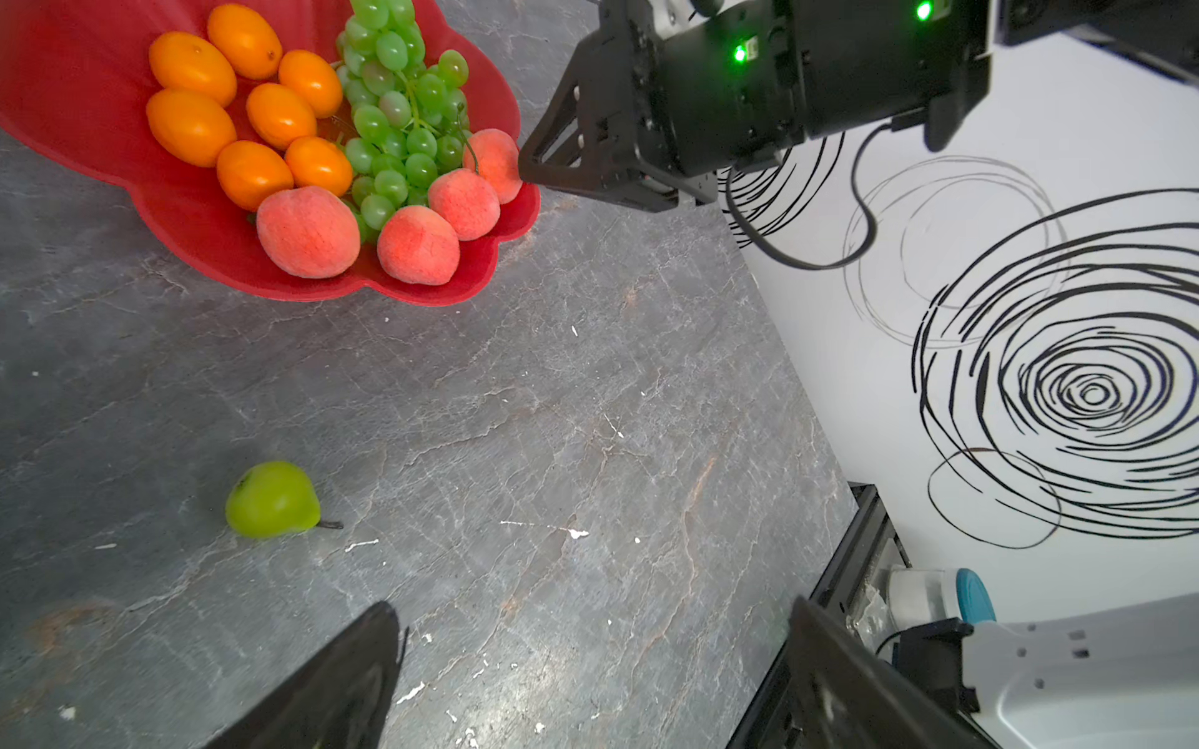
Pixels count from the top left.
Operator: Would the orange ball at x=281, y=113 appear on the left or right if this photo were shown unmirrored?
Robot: left
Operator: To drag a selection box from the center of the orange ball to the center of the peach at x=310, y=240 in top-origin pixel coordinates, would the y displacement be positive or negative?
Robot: positive
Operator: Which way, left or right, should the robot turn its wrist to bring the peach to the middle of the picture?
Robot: left
